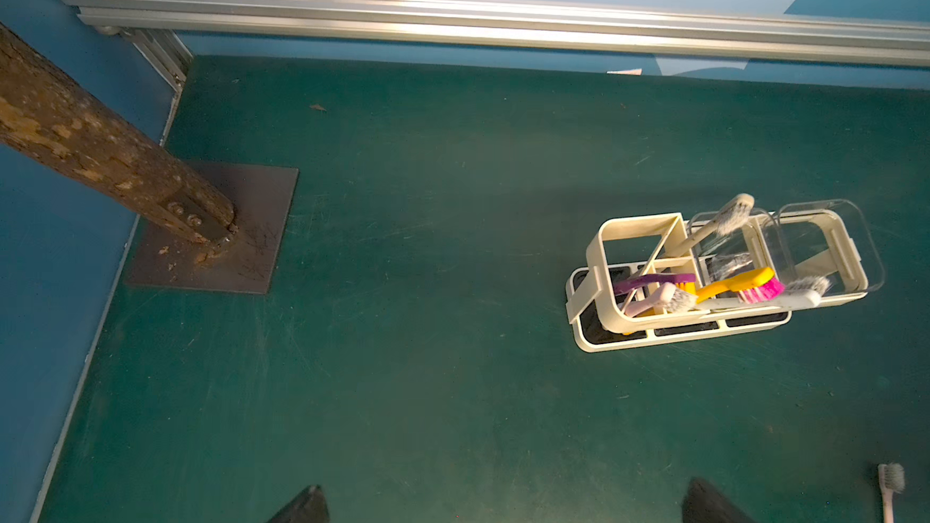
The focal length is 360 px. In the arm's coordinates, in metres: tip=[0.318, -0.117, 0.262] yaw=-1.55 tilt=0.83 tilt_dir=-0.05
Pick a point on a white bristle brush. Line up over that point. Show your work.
White bristle brush: pixel (731, 217)
Going straight down, the gripper lands at: (483, 448)
Offset right in the picture ≈ 0.193 m
Offset up in the picture ≈ 0.163 m
Picture right, in the arm's axes = (cos(yaw), sin(yaw)) = (cos(-1.55), sin(-1.55)) = (0.021, -1.000)
Picture up, in the arm's axes = (-sin(yaw), cos(yaw)) = (1.000, 0.021)
Move = offset right × picture right + offset up × picture up = 0.193 × (0.021, -1.000) + 0.163 × (1.000, 0.021) = (0.167, -0.190) m
Target = tip + move = (0.318, -0.117) + (0.167, -0.190) = (0.485, -0.307) m
Distance to move = √(0.167² + (-0.190)²) = 0.253 m
Lined up to begin with (within 0.02 m)? 0.253 ≥ 0.02, so no
